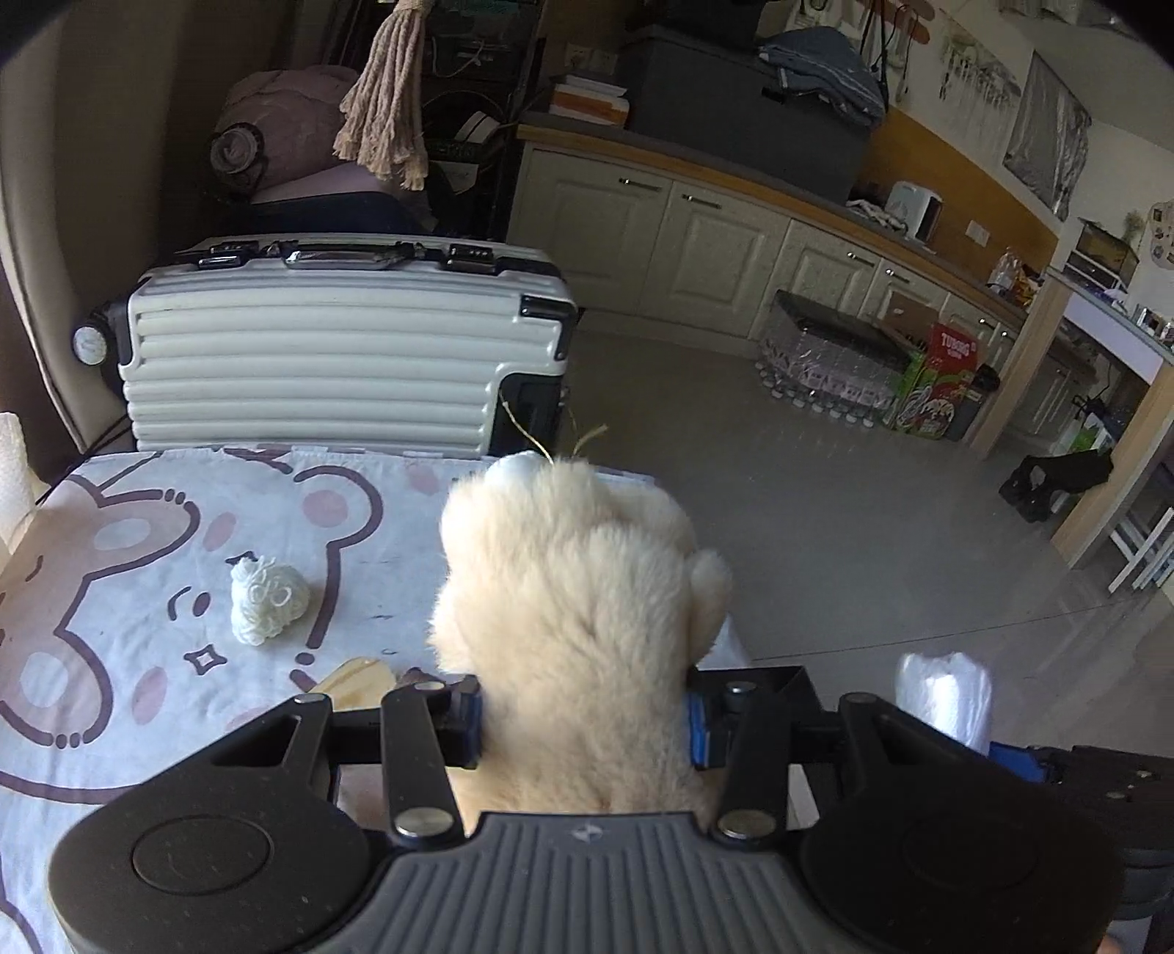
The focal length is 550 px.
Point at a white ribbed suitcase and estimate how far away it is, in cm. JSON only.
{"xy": [393, 343], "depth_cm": 46.9}
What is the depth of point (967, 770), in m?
0.062
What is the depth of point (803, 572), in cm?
84.8
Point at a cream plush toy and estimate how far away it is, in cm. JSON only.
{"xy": [580, 597], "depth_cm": 11.0}
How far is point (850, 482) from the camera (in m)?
1.129
